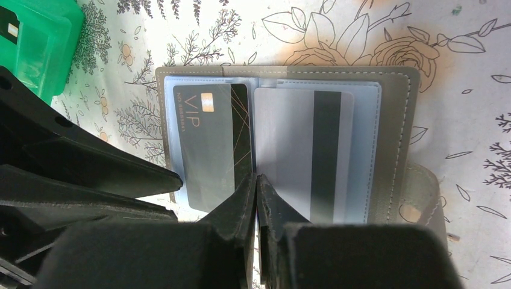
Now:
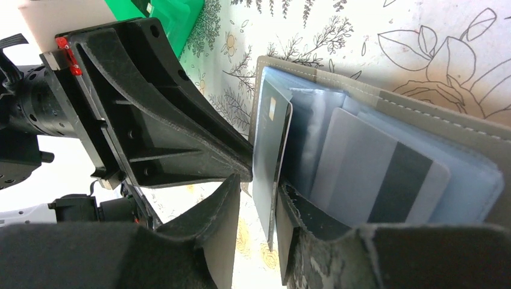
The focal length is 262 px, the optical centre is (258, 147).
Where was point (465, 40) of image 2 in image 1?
[323, 13]
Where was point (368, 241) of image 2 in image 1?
on the gripper
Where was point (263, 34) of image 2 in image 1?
[159, 37]
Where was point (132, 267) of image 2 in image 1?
on the gripper
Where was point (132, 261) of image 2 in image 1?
on the gripper
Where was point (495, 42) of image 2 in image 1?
[341, 12]
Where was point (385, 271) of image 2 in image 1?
on the gripper
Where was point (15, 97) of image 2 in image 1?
out of view
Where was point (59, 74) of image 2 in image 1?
out of view
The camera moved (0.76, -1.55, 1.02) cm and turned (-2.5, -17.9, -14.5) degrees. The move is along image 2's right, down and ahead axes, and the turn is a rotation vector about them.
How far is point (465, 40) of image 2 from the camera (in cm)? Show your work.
Match in image 1: (323, 13)
Lens distortion: small
Corrected for the turn = (323, 13) rotated by (2.5, 17.9, 14.5) degrees = (465, 10)
Disparity in y = 10 − 40 = -30 px
Pixels from centre = 10 − 147 = -137 px
Depth = (focal length × move down − pixels from centre × move ahead) / disparity = (262 × (-1.55) − (-137) × 1.02) / (-30) = (-406.1 − (-139.74)) / (-30) = -266.36 / (-30) = 8.9 cm
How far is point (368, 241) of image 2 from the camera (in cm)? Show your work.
Match in image 1: it moves with the camera, so can't triangulate
Estimated depth ≈ 3.2 cm
